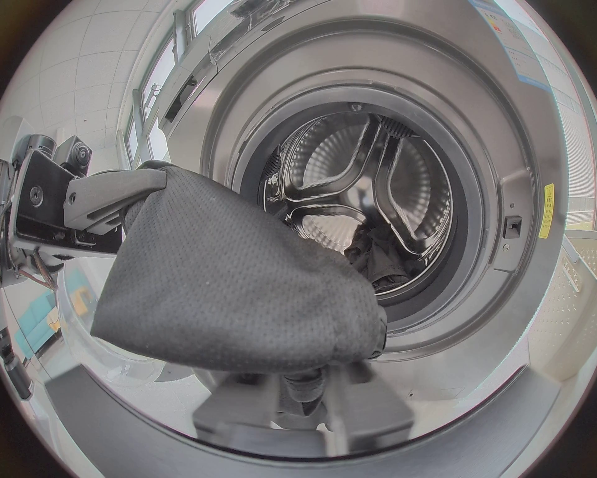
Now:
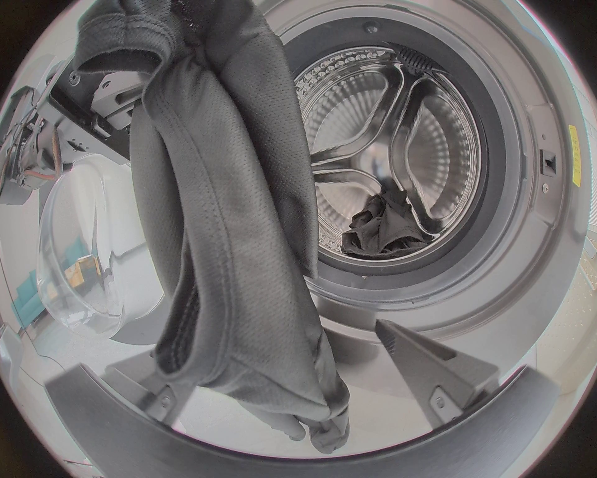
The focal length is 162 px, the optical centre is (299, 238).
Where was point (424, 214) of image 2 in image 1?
[409, 236]
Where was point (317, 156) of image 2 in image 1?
[308, 191]
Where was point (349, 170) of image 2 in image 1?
[338, 205]
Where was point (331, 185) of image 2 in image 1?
[323, 218]
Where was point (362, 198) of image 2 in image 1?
[351, 225]
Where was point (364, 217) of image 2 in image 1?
[354, 251]
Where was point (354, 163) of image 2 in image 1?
[342, 197]
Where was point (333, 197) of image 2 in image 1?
[325, 224]
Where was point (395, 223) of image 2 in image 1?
[380, 263]
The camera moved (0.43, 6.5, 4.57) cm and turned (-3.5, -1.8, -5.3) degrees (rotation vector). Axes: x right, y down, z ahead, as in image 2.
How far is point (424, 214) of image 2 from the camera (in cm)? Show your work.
Same point in image 1: (409, 236)
Lens distortion: too large to triangulate
Depth ≈ 34.3 cm
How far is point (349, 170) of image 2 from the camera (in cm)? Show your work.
Same point in image 1: (338, 205)
Lens distortion: too large to triangulate
Depth ≈ 39.1 cm
